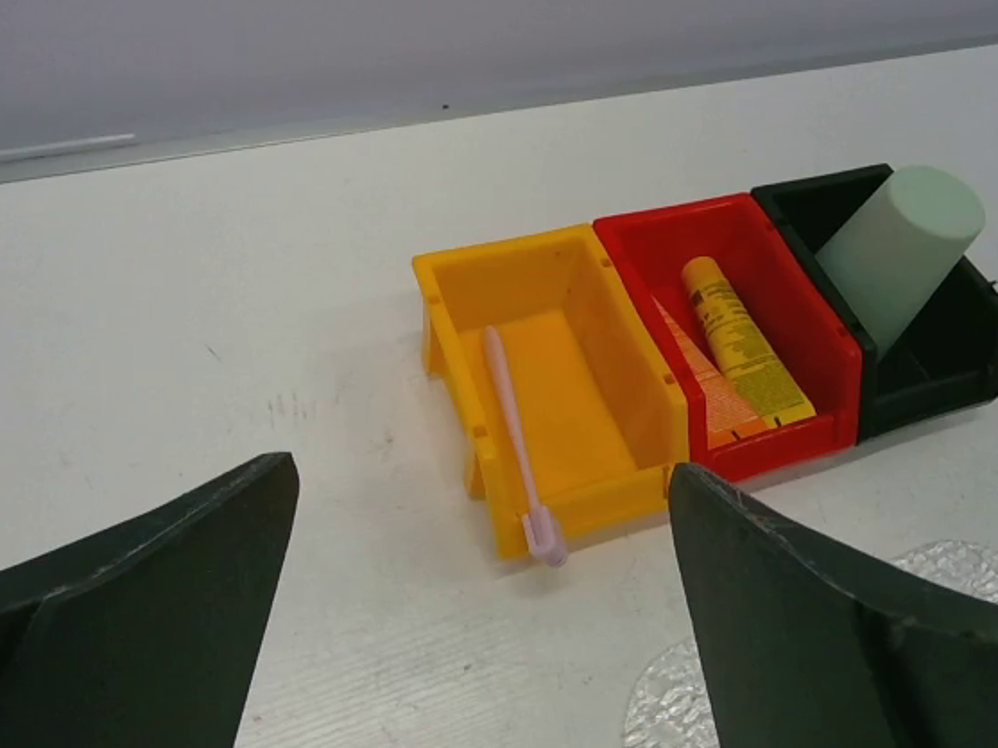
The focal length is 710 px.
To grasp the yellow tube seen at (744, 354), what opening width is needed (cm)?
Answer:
3.4 cm
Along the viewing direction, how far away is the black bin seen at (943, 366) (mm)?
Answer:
503 mm
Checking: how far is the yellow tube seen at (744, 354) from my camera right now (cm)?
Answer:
45.7 cm
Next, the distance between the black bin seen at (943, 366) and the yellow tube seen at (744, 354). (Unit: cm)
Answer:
16.7 cm
